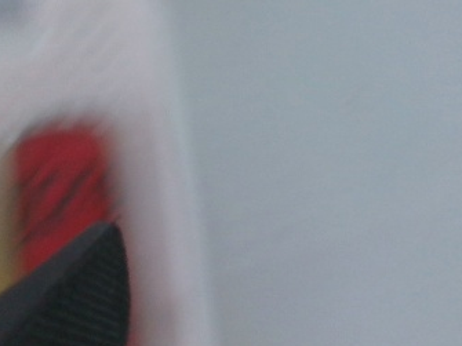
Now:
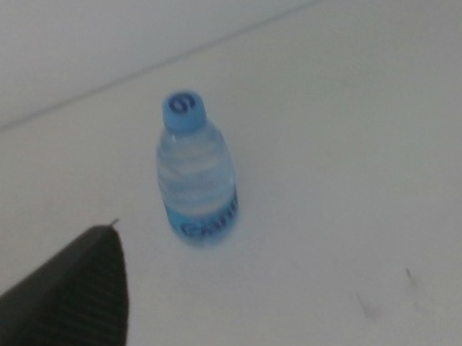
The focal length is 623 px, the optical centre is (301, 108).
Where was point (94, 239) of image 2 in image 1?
on the gripper
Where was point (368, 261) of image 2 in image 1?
out of view
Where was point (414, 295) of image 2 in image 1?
out of view
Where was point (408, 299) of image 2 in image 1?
out of view
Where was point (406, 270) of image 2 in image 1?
out of view
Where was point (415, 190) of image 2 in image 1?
out of view
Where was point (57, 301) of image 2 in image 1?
on the gripper
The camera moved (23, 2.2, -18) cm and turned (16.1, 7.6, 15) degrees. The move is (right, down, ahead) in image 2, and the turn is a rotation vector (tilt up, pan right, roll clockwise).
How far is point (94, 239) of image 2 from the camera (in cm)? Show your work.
Same point in image 1: it moves with the camera, so can't triangulate
Estimated depth ≈ 10.7 cm
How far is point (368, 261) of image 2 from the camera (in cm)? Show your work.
Same point in image 1: out of view, so can't triangulate
Estimated depth ≈ 55.6 cm
